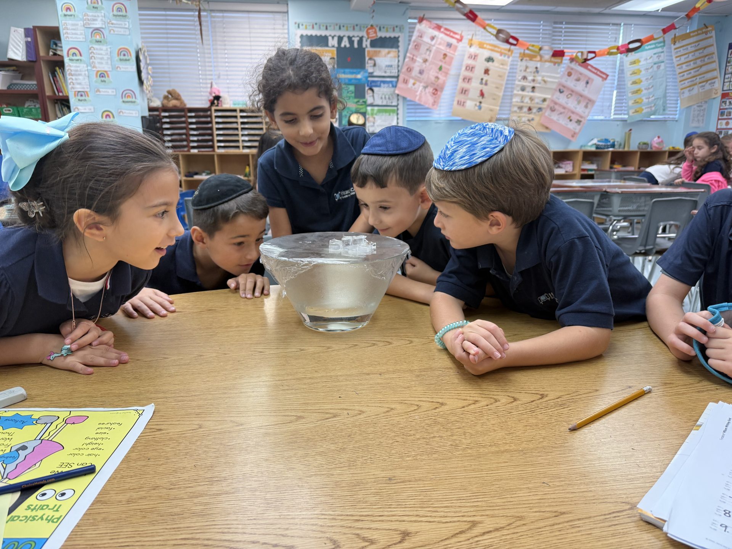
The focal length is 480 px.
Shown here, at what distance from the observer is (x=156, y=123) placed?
16.3ft

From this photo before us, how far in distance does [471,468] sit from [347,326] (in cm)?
52

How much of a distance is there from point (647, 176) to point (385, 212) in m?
4.38

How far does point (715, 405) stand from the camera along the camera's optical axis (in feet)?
2.36

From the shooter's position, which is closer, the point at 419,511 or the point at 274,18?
the point at 419,511

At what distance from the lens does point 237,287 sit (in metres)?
1.40

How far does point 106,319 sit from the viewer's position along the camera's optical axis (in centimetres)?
117

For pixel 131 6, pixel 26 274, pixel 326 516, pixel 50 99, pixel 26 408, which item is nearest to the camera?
pixel 326 516

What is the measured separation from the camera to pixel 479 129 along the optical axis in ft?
3.22

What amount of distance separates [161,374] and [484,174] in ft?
2.31

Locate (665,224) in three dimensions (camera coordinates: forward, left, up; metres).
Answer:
(3.44, -2.13, 0.36)

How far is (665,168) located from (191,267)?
510 centimetres

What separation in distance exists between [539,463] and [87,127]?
3.12 feet

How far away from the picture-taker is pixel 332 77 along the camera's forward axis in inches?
65.9

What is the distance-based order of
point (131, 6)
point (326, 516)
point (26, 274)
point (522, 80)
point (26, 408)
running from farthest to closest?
point (522, 80) > point (131, 6) > point (26, 274) > point (26, 408) > point (326, 516)

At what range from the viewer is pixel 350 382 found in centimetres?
82

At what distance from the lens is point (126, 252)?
94 centimetres

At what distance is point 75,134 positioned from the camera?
2.94ft

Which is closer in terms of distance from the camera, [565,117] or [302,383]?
[302,383]

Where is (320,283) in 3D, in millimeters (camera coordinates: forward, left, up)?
(977, 92, -17)

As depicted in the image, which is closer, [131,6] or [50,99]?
[131,6]

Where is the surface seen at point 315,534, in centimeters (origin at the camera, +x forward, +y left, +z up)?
(49, 5, -26)

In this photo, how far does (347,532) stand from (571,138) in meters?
6.60
